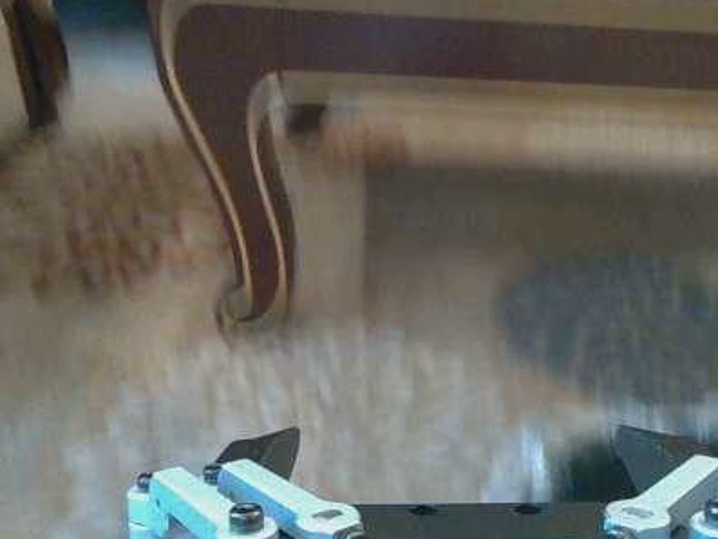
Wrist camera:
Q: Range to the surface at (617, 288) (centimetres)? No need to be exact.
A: roughly 98 cm
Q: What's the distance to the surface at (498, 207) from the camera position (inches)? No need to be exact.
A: roughly 47 in
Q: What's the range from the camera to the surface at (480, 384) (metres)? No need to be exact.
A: roughly 0.81 m
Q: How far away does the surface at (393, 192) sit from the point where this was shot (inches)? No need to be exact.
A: roughly 49 in
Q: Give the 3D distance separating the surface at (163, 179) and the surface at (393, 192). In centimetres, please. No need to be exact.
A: roughly 40 cm
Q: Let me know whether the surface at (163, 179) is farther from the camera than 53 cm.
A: yes
